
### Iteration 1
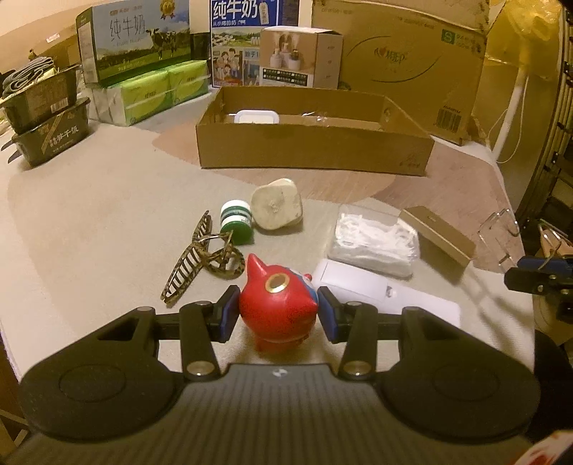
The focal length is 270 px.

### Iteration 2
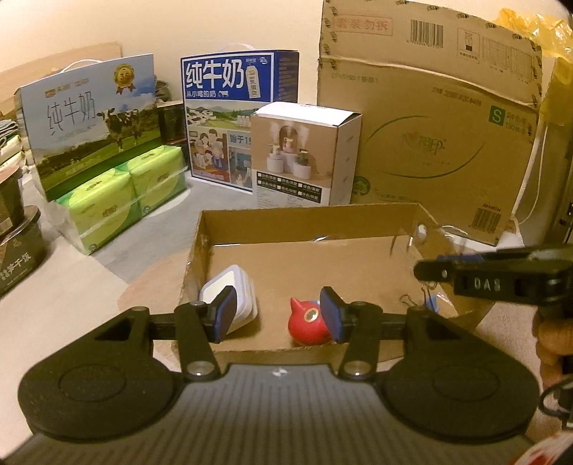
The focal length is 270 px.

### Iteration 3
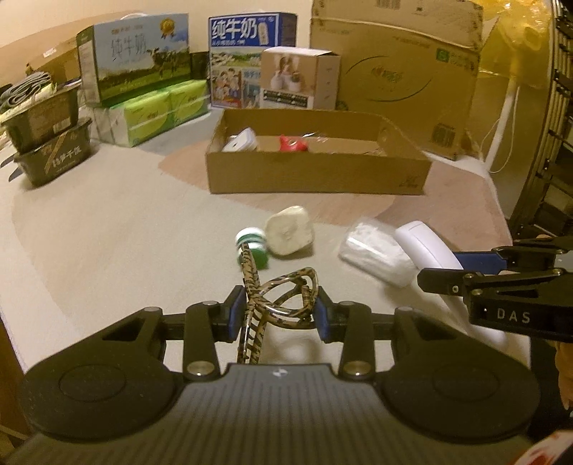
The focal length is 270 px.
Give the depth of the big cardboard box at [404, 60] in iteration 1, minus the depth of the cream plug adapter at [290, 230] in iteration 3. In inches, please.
7

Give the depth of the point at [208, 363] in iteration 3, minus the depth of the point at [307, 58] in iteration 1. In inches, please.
-15

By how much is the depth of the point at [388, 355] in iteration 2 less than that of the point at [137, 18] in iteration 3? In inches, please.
6

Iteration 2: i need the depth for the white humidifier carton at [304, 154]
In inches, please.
14

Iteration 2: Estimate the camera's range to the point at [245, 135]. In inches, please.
19

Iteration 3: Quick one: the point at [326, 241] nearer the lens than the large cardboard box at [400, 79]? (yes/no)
yes

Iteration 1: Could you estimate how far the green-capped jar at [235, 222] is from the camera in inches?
9

